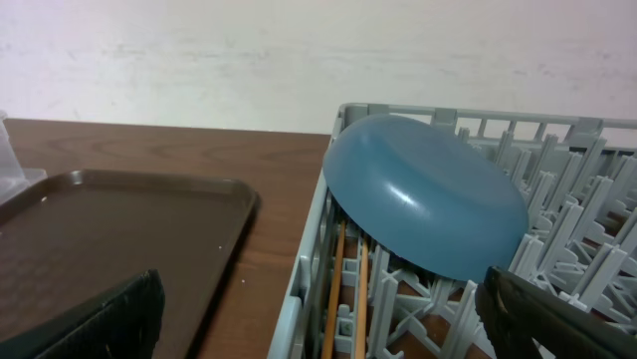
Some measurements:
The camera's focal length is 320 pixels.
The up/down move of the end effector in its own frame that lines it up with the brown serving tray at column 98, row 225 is 5.3 in down.
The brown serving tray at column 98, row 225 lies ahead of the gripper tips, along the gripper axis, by 9.6 in.
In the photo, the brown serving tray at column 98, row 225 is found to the left of the gripper.
